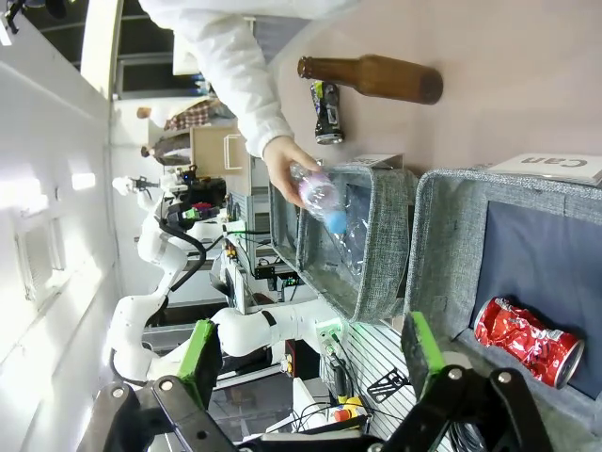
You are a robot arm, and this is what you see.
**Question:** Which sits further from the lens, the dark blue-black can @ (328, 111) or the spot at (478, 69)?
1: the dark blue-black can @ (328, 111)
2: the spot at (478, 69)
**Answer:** 1: the dark blue-black can @ (328, 111)

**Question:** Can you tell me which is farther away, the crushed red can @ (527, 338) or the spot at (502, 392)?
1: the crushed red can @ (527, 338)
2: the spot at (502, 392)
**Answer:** 1: the crushed red can @ (527, 338)

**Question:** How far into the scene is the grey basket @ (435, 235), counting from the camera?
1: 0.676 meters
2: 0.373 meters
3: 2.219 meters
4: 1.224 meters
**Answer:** 2: 0.373 meters

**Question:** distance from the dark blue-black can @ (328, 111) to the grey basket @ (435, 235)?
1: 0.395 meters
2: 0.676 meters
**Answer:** 1: 0.395 meters

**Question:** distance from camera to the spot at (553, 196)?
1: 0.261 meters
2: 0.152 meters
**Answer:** 1: 0.261 meters

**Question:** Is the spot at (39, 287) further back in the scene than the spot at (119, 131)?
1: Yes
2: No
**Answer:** 2: No

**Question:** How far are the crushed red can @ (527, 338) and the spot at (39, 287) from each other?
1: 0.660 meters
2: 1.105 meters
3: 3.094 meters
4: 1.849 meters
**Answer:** 3: 3.094 meters

